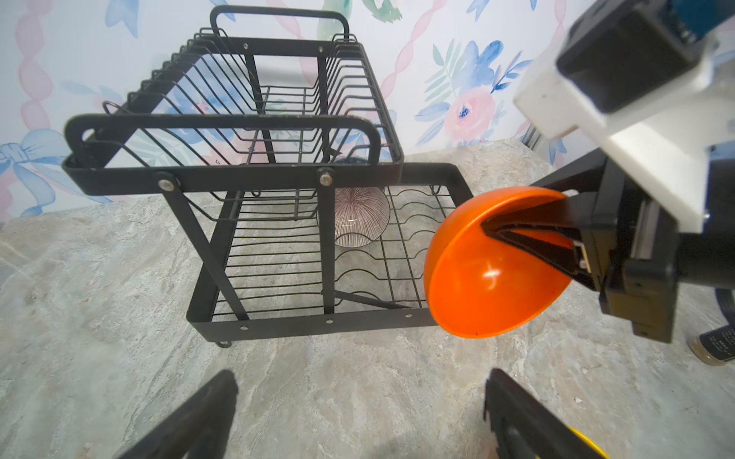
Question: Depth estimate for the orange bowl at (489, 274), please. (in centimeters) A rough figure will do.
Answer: 22cm

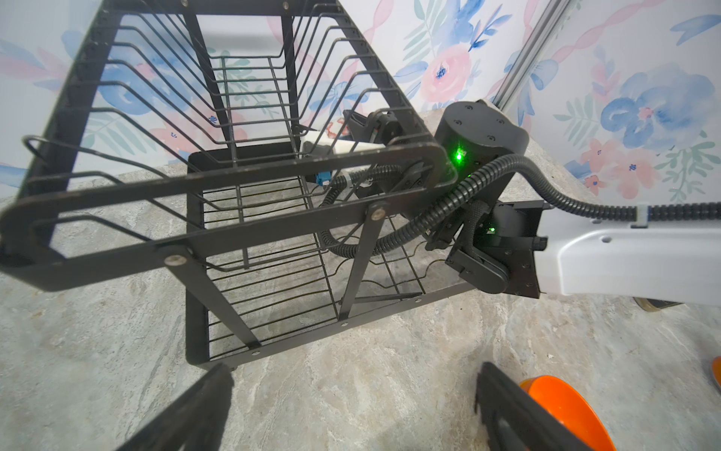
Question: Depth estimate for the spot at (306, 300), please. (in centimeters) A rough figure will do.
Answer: 35cm

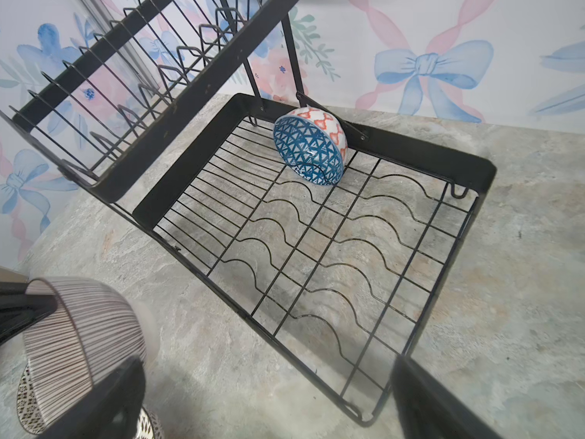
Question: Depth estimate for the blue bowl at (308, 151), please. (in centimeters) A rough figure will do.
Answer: 40cm

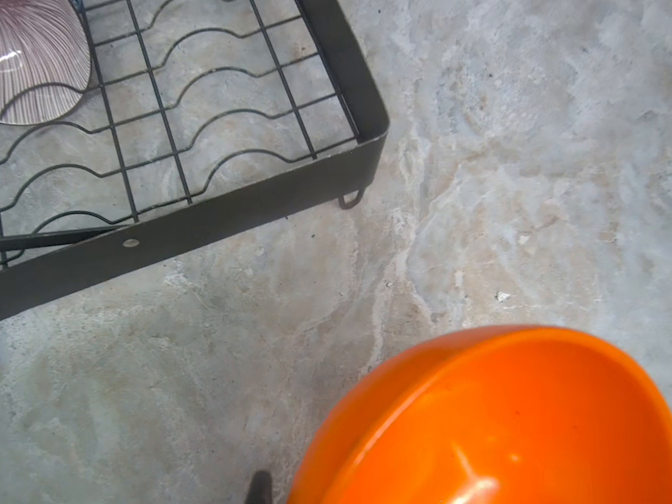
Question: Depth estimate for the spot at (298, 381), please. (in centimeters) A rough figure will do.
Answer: 23cm

